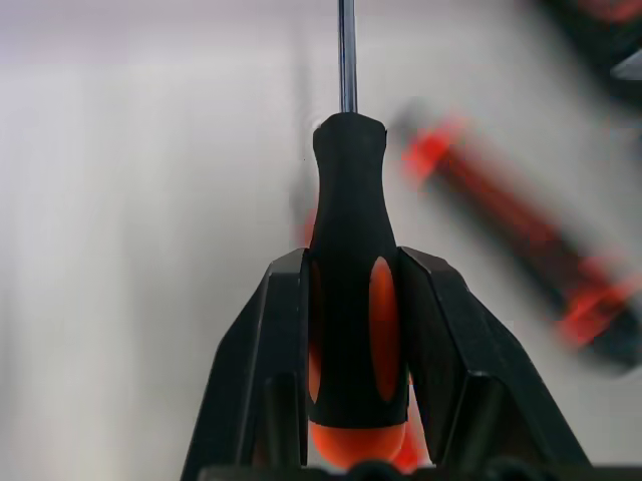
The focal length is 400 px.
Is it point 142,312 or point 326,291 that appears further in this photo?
point 142,312

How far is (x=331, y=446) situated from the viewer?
8.4 centimetres

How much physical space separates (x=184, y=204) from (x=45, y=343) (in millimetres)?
59

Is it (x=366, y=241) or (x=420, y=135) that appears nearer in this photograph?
(x=366, y=241)

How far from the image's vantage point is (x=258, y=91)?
163 millimetres

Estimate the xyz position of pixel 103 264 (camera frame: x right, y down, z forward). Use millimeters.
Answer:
(-70, 7, 127)

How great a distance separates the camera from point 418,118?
167 mm

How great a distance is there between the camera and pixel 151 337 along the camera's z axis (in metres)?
0.119

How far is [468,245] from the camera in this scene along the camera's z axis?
14.7 cm

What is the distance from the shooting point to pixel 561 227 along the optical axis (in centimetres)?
15.5

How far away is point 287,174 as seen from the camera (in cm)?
14.8

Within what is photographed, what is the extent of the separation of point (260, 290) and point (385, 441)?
0.139 feet

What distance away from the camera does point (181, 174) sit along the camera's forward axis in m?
0.143

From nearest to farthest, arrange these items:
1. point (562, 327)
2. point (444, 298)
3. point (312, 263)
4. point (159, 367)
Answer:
point (444, 298)
point (312, 263)
point (159, 367)
point (562, 327)

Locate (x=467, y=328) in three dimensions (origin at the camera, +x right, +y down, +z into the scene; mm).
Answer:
(25, 14, 65)

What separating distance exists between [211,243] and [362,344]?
72 millimetres

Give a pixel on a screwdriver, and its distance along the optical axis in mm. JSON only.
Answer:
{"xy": [351, 301], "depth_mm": 85}
